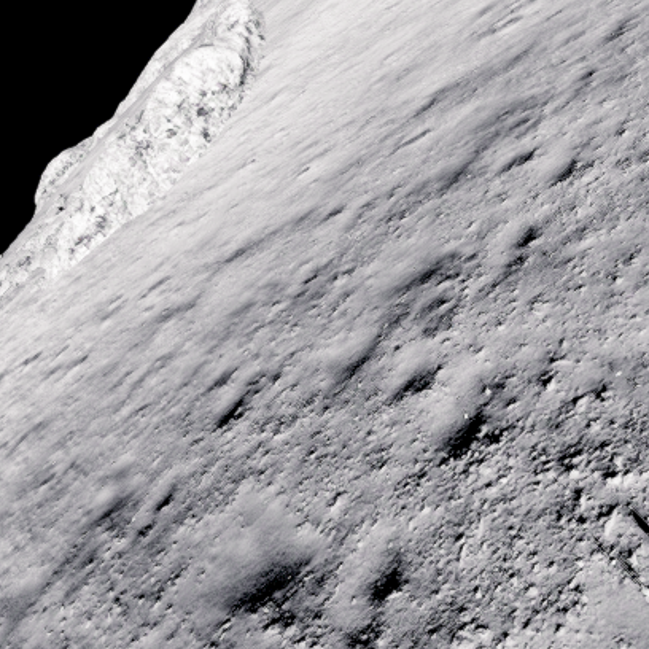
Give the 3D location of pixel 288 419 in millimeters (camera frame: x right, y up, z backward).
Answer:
(-409, -1181, -6656)

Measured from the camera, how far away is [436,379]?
5.29 metres

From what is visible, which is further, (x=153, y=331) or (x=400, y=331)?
(x=153, y=331)

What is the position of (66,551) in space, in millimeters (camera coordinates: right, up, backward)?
(-3675, -3269, -8223)

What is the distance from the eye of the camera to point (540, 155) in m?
7.06

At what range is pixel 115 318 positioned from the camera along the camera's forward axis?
1523 cm

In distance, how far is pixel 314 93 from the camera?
17301 mm

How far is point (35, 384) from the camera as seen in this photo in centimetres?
1604

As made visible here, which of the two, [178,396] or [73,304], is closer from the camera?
[178,396]

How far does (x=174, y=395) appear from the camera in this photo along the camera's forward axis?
952 centimetres

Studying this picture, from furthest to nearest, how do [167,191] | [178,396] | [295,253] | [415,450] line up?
[167,191] → [295,253] → [178,396] → [415,450]

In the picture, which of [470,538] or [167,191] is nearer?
[470,538]

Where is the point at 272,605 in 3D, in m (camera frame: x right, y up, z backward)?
(-0.42, -2.46, -4.73)

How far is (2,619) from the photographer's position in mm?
8166

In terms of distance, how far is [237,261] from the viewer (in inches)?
483

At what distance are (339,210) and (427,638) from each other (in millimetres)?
8164

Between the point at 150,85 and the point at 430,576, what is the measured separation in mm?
34814

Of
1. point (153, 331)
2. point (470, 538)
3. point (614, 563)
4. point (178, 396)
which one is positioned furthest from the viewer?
point (153, 331)

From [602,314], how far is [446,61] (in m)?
10.5

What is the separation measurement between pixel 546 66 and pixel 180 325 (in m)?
9.25

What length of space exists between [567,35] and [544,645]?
1066cm

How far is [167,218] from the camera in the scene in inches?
719

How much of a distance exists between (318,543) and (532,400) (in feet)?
7.72
